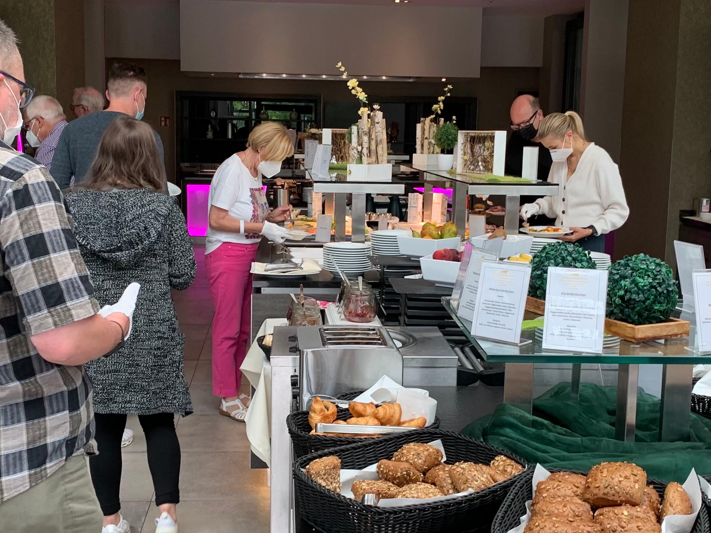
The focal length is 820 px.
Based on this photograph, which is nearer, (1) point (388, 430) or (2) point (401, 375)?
(1) point (388, 430)

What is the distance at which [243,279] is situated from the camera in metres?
4.59

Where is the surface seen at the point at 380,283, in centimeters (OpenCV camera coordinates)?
(11, 7, 340)

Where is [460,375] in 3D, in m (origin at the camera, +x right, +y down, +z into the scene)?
(0.29, 0.31, 2.32)

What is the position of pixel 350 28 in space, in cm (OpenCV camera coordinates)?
(-7, -328, 1138)

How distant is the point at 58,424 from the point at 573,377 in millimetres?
1283

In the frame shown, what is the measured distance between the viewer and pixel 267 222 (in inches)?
174

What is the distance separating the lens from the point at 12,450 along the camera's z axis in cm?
157

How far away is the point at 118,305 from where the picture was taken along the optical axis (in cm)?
187

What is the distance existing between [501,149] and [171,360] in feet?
6.42

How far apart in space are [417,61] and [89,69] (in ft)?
14.7

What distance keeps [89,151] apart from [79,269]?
2741 mm

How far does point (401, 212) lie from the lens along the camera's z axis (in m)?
6.79

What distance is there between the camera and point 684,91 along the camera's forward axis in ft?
26.0

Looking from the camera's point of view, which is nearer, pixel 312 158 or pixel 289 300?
pixel 289 300

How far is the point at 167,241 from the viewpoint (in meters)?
2.94

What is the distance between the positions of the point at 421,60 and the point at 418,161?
22.3 ft

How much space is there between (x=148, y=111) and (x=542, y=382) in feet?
37.9

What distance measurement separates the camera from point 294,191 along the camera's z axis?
26.5 feet

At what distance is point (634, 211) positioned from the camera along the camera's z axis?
910 cm

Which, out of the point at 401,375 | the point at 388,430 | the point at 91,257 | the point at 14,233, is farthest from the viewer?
the point at 91,257

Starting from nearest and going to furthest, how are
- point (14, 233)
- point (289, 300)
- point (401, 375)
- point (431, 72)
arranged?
point (14, 233) < point (401, 375) < point (289, 300) < point (431, 72)
